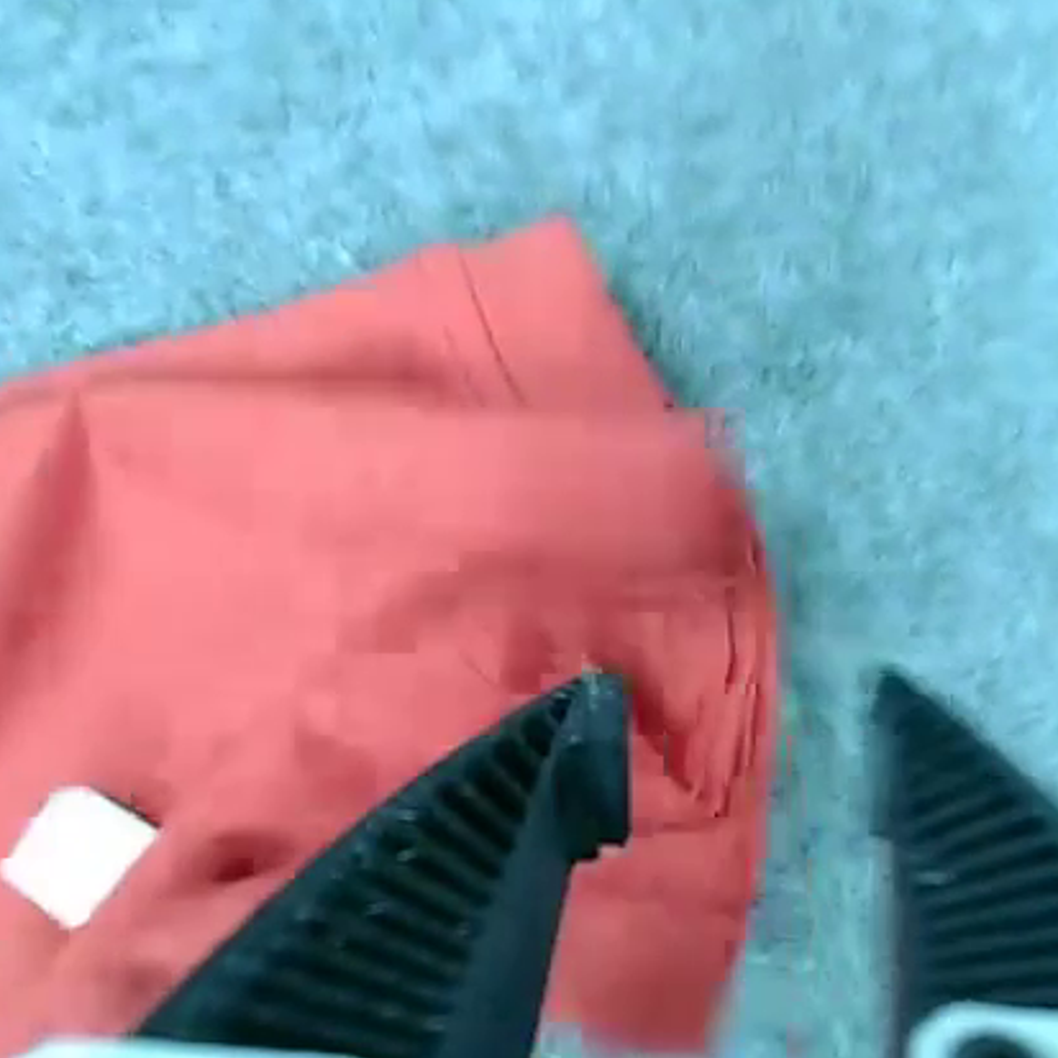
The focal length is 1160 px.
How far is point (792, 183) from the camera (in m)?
0.236
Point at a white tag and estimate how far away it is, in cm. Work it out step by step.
Location: (78, 851)
Opposite edges: (34, 818), (118, 885)
Span in the image = sqrt((118 - 34)^2 + (885 - 818)^2) = 107 px
Real span ≈ 1.8 cm
Depth = focal length * real span / span in the image = 1160 * 1.8 / 107 = 19.5 cm
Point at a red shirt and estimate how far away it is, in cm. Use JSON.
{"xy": [272, 582], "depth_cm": 20.7}
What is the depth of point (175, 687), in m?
0.202
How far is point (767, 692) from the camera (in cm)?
21.9
